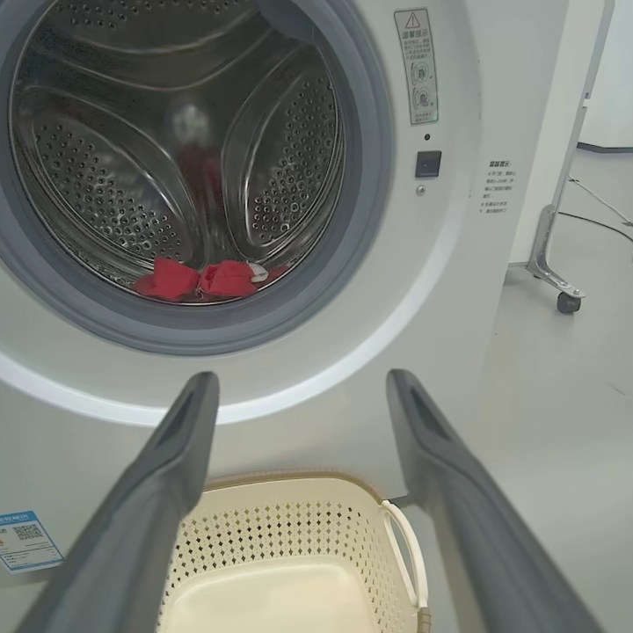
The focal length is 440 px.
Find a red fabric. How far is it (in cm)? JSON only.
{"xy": [226, 278], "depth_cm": 42.2}
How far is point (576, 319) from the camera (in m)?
0.975
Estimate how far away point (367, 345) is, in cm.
41.2
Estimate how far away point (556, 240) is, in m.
1.385
